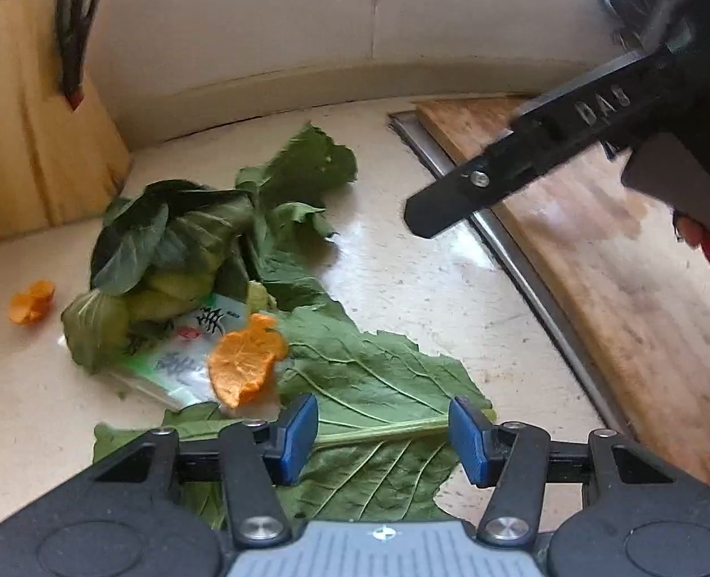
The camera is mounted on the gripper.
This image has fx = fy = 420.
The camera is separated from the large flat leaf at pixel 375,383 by 17.1 cm.
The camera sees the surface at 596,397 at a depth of 19.5 cm.
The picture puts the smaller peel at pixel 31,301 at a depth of 22.0 cm.
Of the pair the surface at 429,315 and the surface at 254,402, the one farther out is the surface at 429,315.
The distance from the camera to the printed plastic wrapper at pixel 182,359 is 20.2 cm.
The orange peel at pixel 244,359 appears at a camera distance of 17.9 cm.
